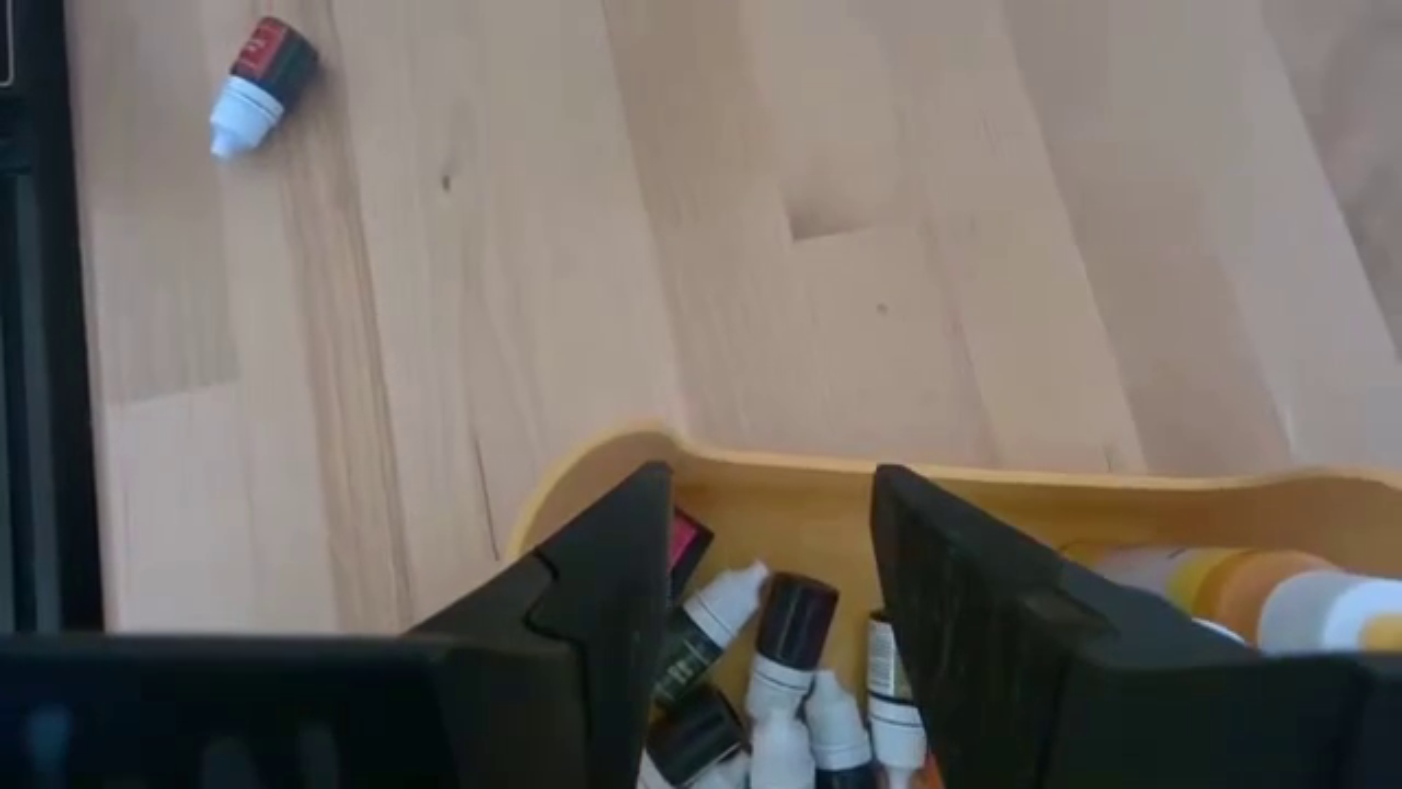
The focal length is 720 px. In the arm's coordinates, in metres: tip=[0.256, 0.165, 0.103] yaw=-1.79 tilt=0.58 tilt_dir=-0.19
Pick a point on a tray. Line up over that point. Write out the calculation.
Tray: at (754, 474)
Spot straight below the gripper: (741, 534)
Error right in the image ≈ 0.002 m
Error up in the image ≈ 0.015 m
Image right, in the arm's axes = (cos(yaw), sin(yaw)) = (cos(-1.79), sin(-1.79)) = (-0.217, -0.976)
Image up, in the arm's axes = (-sin(yaw), cos(yaw)) = (0.976, -0.217)
Move = error right * image right + error up * image up = 0.002 * (-0.217, -0.976) + 0.015 * (0.976, -0.217) = (0.014, -0.005) m
Target = tip + move = (0.256, 0.165) + (0.014, -0.005) = (0.270, 0.160) m
Length of the move = sqrt(0.014^2 + (-0.005)^2) = 0.015 m
Lined up before moving (within 0.02 m)? 0.015 < 0.02, so yes
